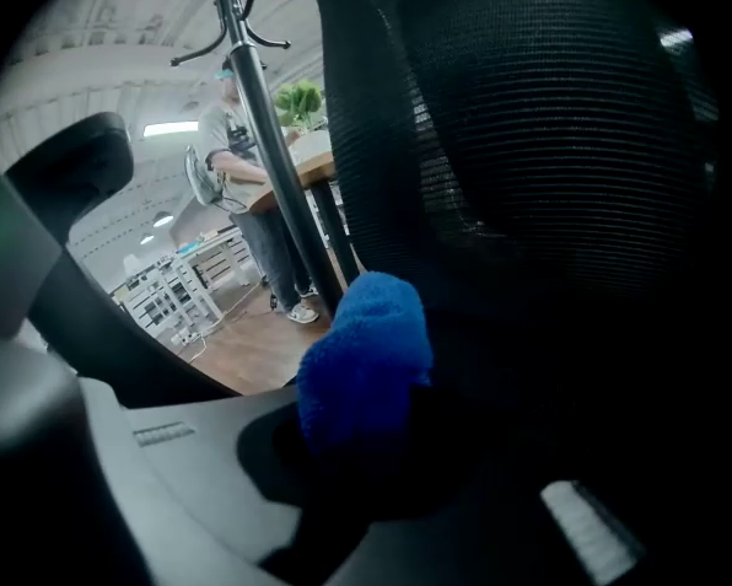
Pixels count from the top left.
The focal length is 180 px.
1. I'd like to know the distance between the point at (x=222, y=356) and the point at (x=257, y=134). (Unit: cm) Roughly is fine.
About 136 cm.
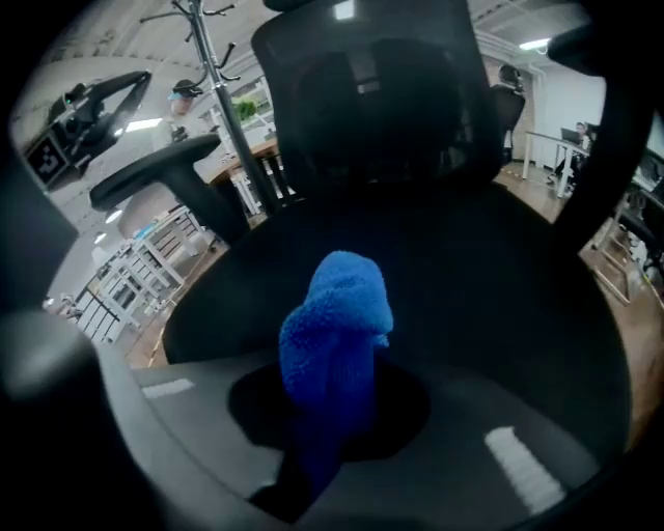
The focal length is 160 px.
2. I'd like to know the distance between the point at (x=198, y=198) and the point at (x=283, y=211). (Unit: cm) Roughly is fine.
About 18 cm.
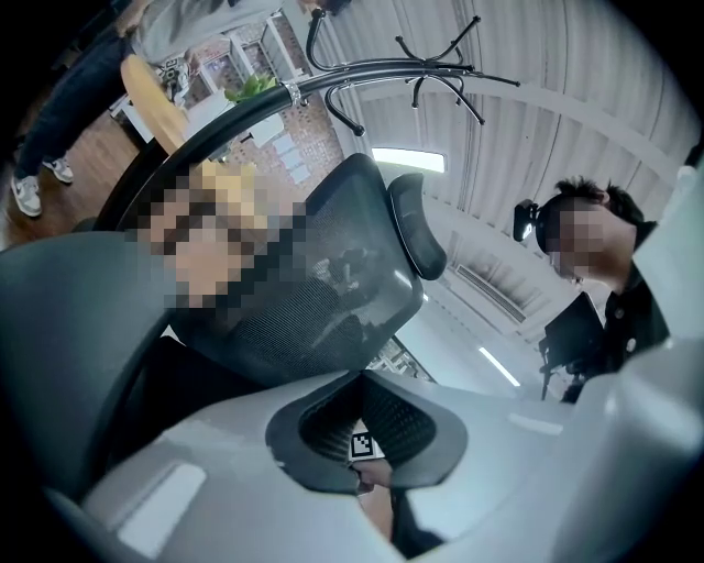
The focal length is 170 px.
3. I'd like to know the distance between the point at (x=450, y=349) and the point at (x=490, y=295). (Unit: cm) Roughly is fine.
About 184 cm.
